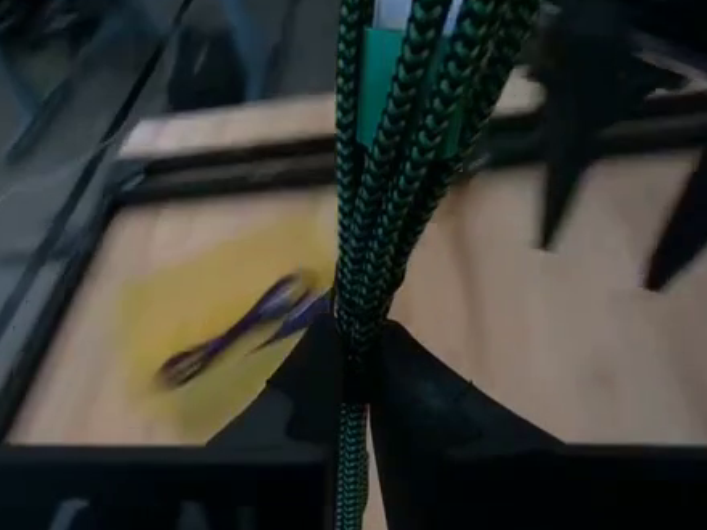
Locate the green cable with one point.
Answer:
(392,158)

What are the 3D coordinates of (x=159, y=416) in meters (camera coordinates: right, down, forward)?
(-0.157, 0.123, 0.409)

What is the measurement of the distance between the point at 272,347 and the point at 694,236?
0.318m

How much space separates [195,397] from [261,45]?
2415 millimetres

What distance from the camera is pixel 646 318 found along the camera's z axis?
41.2 centimetres

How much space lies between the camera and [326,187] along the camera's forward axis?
22.34 inches

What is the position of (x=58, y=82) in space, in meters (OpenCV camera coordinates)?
(-1.610, -0.996, 2.692)

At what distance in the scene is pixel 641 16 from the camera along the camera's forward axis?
185 millimetres

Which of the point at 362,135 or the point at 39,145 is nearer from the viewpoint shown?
the point at 362,135

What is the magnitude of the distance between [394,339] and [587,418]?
1.065 ft

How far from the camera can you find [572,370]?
15.43 inches

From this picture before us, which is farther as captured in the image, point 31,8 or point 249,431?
point 31,8

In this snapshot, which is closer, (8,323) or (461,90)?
(461,90)

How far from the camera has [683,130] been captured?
524 mm

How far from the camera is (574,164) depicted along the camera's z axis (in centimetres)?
20.4

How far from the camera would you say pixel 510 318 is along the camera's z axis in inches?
16.84

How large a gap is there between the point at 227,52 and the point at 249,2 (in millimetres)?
712

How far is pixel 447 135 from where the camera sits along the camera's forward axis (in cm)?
7.5
